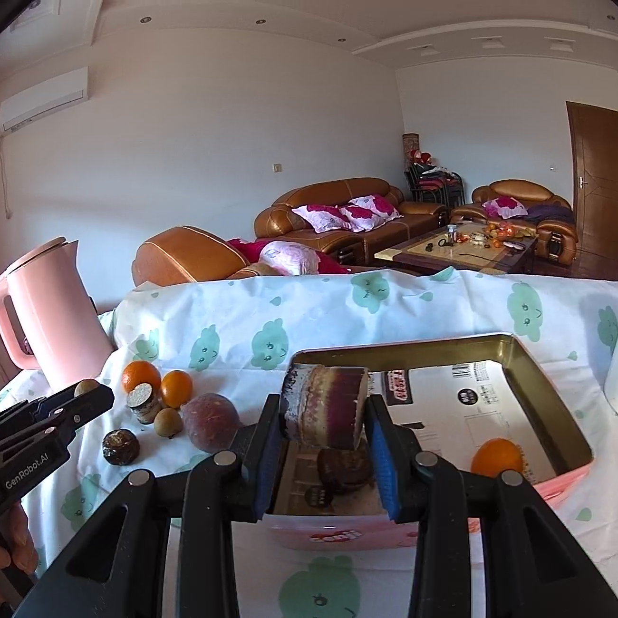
Q: Between the small orange at (496, 457) and the dark round fruit at (343, 468), how far is it?
A. 19.5 cm
B. 9.5 cm
A: B
Q: Between the cut purple-and-white chunk at (325, 405) and the pink tin at (552, 404), how far is it?
A. 17.2 cm
B. 29.5 cm
A: A
Q: I'd like to know the width of the cut purple-and-white chunk.
A. 1.1 cm
B. 1.8 cm
C. 0.6 cm
D. 3.1 cm
A: D
Q: Need depth of the dark round fruit from the camera.
A. 16.4 cm
B. 34.0 cm
C. 7.9 cm
D. 3.8 cm
A: A
Q: quick check: the small orange or the cut purple-and-white chunk closer to cam?
A. the small orange
B. the cut purple-and-white chunk
A: B
Q: Distance of the pink tin from the lens?
A. 9.0 cm
B. 15.5 cm
A: B
